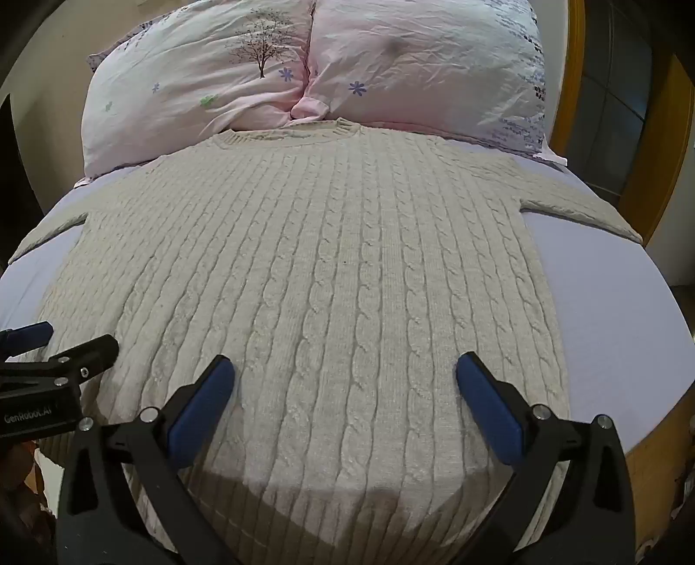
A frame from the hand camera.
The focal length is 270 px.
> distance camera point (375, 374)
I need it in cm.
The depth is 11.0 cm.
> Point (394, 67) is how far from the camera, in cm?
Roughly 27.5 cm from the viewpoint.
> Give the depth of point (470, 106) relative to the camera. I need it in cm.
Estimated at 30.5 cm.
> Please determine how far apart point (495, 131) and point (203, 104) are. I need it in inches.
Straight line: 18.3 in.
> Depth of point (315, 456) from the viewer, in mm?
That's 86 mm.
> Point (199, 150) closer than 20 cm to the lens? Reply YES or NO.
NO
